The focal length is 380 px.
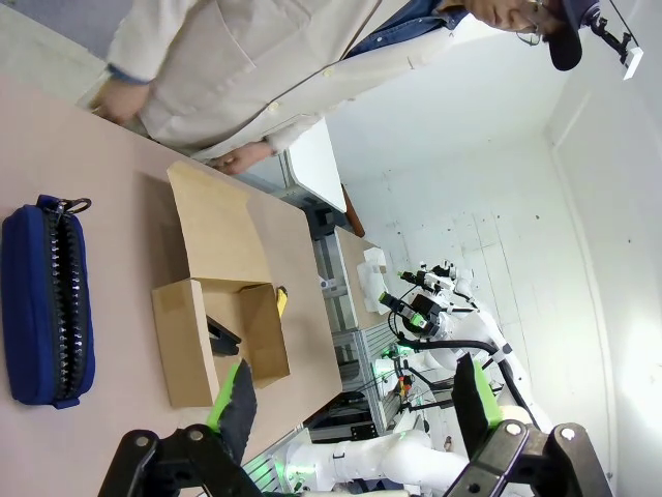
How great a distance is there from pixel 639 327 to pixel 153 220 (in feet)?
9.864

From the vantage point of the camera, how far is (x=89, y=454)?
33.6cm

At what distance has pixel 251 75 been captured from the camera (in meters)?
0.571

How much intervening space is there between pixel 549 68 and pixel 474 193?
1.396 m

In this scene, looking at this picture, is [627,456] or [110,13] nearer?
[110,13]

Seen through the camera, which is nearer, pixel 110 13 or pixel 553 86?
pixel 110 13

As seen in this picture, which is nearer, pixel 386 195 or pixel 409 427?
pixel 409 427

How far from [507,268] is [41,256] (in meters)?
3.373

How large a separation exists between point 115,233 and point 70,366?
0.275 metres

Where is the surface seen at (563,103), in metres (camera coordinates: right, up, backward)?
(1.794, 1.170, -2.353)

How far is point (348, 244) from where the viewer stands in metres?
2.190

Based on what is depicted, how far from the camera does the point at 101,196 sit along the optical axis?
0.473 metres

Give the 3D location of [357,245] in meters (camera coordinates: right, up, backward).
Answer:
(0.162, 0.052, -2.354)

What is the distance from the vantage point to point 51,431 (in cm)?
30.1

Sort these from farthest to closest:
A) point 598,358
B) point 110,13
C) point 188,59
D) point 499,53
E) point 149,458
1. point 598,358
2. point 499,53
3. point 110,13
4. point 188,59
5. point 149,458

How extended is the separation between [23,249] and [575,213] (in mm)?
3616

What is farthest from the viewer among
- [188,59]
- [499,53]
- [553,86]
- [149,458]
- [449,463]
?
[553,86]

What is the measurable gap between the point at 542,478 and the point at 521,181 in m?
3.488

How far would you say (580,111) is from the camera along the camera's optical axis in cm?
215.4

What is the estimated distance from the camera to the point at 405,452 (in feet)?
2.702

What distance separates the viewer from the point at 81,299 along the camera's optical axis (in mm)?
288

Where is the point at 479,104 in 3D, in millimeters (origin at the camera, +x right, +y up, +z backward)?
(1069, 1085, -2422)

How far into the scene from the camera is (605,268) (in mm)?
2520
